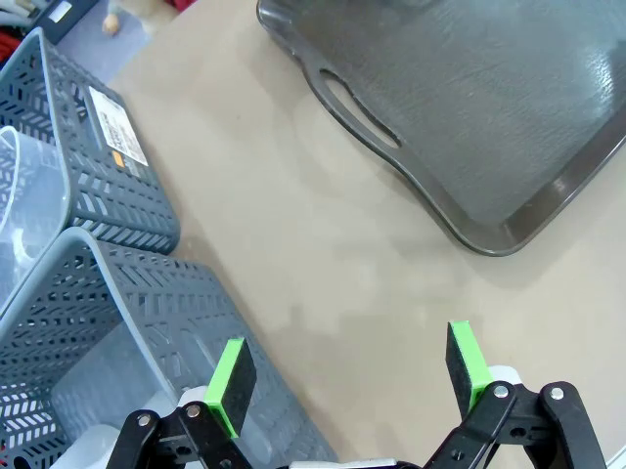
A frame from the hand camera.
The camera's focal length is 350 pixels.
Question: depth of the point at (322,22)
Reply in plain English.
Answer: The z-distance from the camera to the point at (322,22) is 267 millimeters.

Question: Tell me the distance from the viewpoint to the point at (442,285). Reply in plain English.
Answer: The point at (442,285) appears at a camera distance of 231 millimeters.

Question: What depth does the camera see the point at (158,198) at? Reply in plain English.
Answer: The camera is separated from the point at (158,198) by 267 millimeters.

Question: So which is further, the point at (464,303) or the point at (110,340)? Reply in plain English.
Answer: Measured from the camera, the farther of the point at (464,303) and the point at (110,340) is the point at (110,340).

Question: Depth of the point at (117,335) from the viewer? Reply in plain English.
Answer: The range from the camera to the point at (117,335) is 281 millimeters.

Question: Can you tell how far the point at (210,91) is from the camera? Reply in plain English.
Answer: The camera is separated from the point at (210,91) by 288 millimeters.

